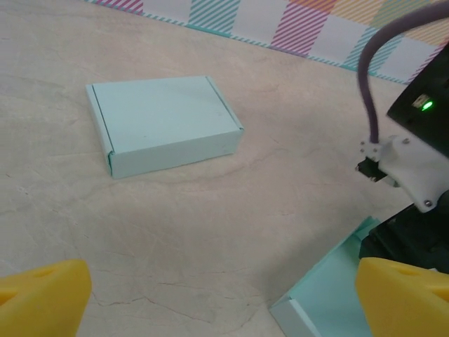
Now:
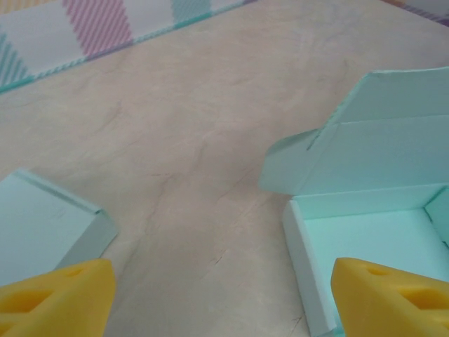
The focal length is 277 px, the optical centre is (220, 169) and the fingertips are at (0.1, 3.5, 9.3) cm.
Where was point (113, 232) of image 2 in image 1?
[232, 149]
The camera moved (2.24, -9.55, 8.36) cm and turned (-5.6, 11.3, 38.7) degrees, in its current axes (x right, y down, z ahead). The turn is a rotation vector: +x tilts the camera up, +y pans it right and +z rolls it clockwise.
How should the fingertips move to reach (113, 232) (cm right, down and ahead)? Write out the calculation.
Same point in image 1: (232, 149)
Lens distortion: small
Corrected for the turn = (232, 149) rotated by (5.6, -11.3, -38.7) degrees = (156, 138)
Parallax in y = 138 − 232 = -94 px
Pixels from centre = 138 − 169 = -31 px
Depth = (focal length × move down − pixels from centre × move ahead) ÷ parallax = (277 × (-9.55) − (-31) × 8.36) ÷ (-94) = (-2645.35 − (-259.16)) ÷ (-94) = -2386.19 ÷ (-94) = 25.4 cm
Right of the camera = (x − centre x) × depth ÷ focal length = (113 − 220) × 25.4 ÷ 277 = -9.8 cm
Down from the camera = (y − centre y) × depth ÷ focal length = (232 − 169) × 25.4 ÷ 277 = 5.8 cm
From the fingertips = (right, down, depth) − fingertips = (-9.8, 5.8, 25.4) − (0.1, 3.5, 9.3) = (-9.9, 2.3, 16.1) cm
Between the fingers? no
